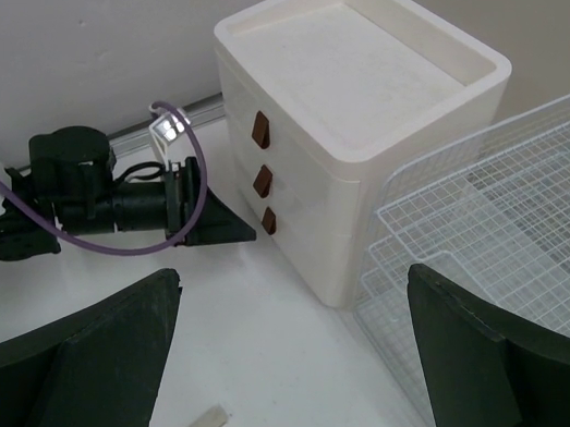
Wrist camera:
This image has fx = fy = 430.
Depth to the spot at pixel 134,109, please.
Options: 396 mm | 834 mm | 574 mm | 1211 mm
834 mm
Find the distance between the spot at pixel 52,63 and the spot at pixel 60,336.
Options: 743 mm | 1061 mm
743 mm
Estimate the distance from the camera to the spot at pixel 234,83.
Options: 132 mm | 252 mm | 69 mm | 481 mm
481 mm
